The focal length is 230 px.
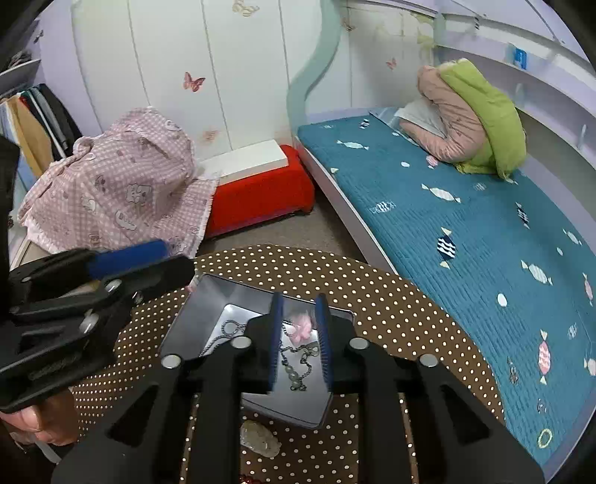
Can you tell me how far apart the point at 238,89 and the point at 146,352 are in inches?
50.99

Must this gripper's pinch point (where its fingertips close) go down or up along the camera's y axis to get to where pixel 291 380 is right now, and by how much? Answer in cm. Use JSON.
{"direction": "down", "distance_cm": 9.4}

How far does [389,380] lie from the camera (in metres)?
0.059

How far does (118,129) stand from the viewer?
701 mm

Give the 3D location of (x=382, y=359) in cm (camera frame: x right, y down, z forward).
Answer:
(3.0, 4.1, 6.9)

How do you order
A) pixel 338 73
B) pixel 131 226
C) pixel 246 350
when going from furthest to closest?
pixel 338 73 → pixel 131 226 → pixel 246 350

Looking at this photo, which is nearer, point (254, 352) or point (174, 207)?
point (254, 352)

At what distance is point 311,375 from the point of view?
7.54 inches

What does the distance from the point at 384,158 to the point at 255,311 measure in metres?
0.976

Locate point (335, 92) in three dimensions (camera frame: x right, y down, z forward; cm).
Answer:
(23.2, -92.7, 118.5)

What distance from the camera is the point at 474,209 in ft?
2.267

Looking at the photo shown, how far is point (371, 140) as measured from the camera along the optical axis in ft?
3.585

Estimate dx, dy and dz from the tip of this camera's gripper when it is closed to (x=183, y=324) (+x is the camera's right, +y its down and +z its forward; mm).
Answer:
(-105, 37, 51)

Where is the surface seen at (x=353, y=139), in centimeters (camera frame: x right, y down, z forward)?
(29.6, -55.2, 111.5)

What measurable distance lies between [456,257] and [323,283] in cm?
54.4

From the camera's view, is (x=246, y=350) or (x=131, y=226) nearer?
(x=246, y=350)

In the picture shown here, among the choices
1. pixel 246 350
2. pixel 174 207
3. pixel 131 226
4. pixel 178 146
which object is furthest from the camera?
pixel 174 207

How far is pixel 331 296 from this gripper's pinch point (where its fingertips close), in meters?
0.128

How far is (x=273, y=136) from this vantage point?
51.58 inches

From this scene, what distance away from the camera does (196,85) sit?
946 mm

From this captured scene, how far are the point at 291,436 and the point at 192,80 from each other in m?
1.419

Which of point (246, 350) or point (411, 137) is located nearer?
point (246, 350)

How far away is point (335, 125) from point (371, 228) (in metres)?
0.845

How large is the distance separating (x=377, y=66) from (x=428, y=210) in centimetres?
108.6

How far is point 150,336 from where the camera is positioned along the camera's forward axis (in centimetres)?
23.2

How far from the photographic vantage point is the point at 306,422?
0.385 feet

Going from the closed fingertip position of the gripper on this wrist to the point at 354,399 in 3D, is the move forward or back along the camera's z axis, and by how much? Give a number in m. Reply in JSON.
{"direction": "forward", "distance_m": 0.043}
